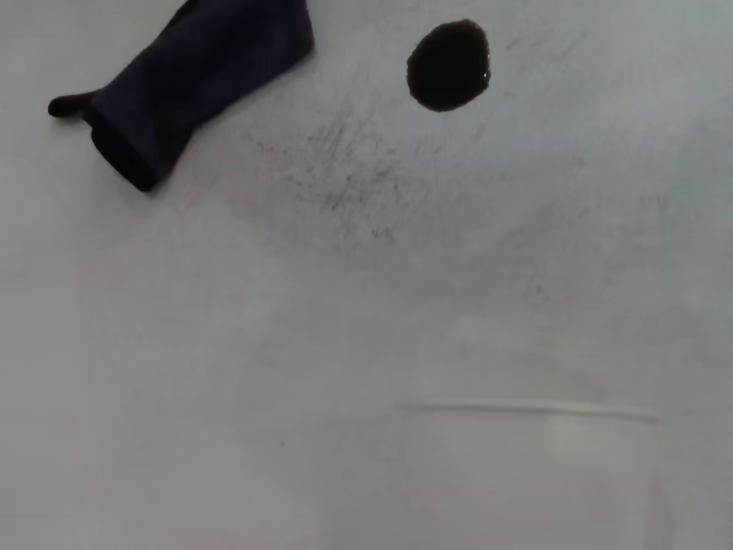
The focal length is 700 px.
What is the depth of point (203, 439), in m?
0.275
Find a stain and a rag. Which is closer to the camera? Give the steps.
Stain: pixel (447, 64), depth ≈ 27.8 cm
Rag: pixel (196, 69), depth ≈ 32.0 cm
Compare the depths: 27.8 < 32.0
Answer: stain
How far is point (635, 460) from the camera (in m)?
0.203
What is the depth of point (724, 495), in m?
0.190
